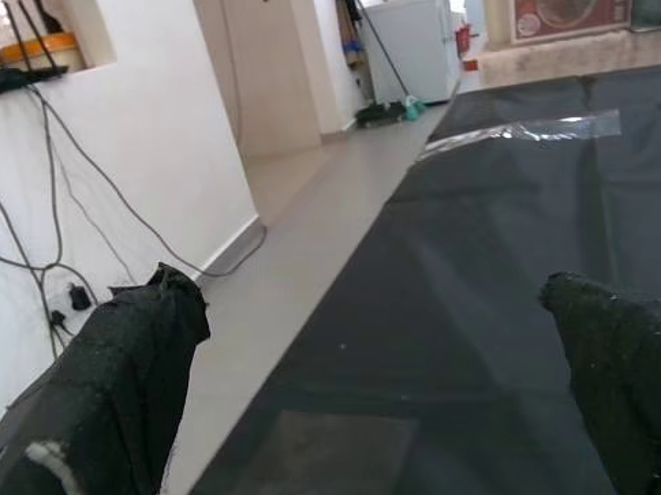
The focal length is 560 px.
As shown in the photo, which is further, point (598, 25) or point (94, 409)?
point (598, 25)

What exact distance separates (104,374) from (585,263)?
250mm

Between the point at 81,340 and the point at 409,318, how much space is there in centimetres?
19.9

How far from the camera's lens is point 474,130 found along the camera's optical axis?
1.680 ft

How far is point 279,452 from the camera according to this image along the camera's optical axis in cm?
20.2

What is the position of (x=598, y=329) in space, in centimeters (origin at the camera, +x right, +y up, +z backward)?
(4.1, -1.3, -8.5)

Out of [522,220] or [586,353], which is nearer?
[586,353]

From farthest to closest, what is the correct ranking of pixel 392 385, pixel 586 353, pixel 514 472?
pixel 392 385, pixel 514 472, pixel 586 353

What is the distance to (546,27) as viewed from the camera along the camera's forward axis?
0.910 metres

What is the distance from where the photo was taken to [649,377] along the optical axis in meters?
0.072

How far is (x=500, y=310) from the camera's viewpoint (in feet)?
0.816

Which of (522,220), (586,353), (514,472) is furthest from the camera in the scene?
(522,220)

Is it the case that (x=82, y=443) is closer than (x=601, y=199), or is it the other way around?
(x=82, y=443)

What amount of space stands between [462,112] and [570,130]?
5.94 inches

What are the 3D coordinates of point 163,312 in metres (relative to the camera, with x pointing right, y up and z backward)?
(-0.025, -0.010, -0.085)

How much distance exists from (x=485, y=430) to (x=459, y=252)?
0.430 feet

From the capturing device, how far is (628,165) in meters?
0.363

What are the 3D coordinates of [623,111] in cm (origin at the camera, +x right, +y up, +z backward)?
(24.9, 11.6, -46.8)

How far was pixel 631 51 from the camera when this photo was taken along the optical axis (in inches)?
33.83

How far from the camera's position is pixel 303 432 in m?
0.208

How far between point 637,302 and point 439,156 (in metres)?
0.396

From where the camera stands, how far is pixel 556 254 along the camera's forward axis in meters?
0.282

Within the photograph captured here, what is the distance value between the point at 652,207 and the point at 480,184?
11.4 cm
